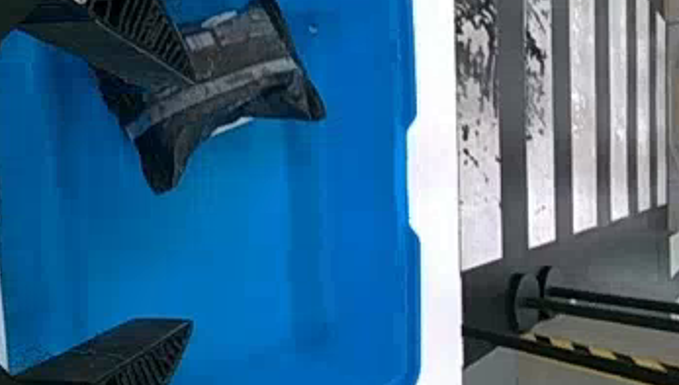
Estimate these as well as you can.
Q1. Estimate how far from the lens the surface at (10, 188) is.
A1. 0.7 feet

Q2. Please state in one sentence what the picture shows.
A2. The picture shows a dark, crumpled packet and two black ribbed gripper fingers over a bright blue surface that appears to be the inside of a bin.

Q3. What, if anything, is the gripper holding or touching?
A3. The upper finger overlaps a dark packet in the view, but it is not clear whether they are in contact, and nothing is gripped between the two fingers.

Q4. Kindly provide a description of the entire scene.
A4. Two black ribbed gripper fingers extend in from the left over a blue, bin-like area, with a dark, wrinkled packet near the upper finger. A white strip runs along the right side of the blue area. Beyond it are a series of pale and dark stripes, some with dark blotches, and black bars, one of which bears yellow and black markings.

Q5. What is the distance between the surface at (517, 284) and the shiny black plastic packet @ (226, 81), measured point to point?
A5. 7.6 feet

